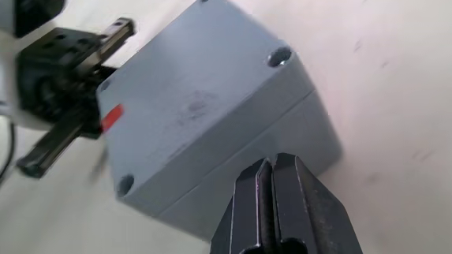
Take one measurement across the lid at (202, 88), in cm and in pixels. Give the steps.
Actual size ≈ 6.6 cm
Opposite edges: (112, 165), (268, 33)
Apparent size = √((268 − 112)² + (165 − 33)²) = 204 px
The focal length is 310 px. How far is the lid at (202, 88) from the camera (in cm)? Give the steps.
Depth = focal length × actual size / apparent size = 310 × 6.6 / 204 = 10.0 cm
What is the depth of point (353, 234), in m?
0.070
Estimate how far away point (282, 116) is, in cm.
9.3
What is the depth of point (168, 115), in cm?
9.9
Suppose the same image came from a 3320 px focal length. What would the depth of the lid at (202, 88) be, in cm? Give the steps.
Depth = focal length × actual size / apparent size = 3320 × 6.6 / 204 = 107.4 cm
